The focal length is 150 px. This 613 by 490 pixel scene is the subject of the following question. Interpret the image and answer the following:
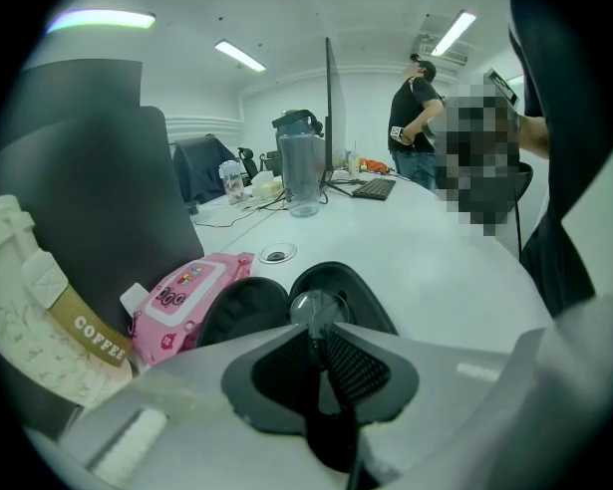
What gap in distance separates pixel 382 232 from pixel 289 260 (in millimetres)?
196

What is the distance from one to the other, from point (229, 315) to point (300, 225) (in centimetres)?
25.3

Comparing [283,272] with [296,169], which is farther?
[296,169]

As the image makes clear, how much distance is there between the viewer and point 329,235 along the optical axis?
0.294 meters

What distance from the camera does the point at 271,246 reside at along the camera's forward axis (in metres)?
0.275

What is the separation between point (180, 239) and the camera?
17.6 cm

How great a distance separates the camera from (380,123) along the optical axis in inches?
85.30

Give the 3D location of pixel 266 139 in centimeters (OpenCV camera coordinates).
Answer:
(-87.4, -228.3, 283.5)

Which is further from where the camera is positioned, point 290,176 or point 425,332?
point 290,176

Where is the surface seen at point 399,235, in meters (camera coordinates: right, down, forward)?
(0.185, -0.019, 0.270)

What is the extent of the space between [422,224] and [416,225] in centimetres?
2.2

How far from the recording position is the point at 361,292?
0.414 feet

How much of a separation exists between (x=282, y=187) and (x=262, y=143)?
312.7 centimetres

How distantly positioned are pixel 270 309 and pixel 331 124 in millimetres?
398

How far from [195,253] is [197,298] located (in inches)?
4.04

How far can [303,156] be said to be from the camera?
319 mm

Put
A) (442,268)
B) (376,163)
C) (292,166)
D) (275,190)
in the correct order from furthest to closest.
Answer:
(376,163)
(275,190)
(292,166)
(442,268)

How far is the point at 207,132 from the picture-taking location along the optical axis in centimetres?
223.5

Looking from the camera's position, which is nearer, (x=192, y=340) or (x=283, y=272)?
(x=192, y=340)

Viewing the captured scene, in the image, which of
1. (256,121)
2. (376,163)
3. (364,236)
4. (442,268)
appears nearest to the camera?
(442,268)

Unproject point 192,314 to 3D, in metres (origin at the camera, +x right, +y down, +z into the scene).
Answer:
(-0.105, 0.063, 0.112)

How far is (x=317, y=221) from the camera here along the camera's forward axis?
1.169 feet

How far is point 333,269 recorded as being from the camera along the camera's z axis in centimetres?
14.9
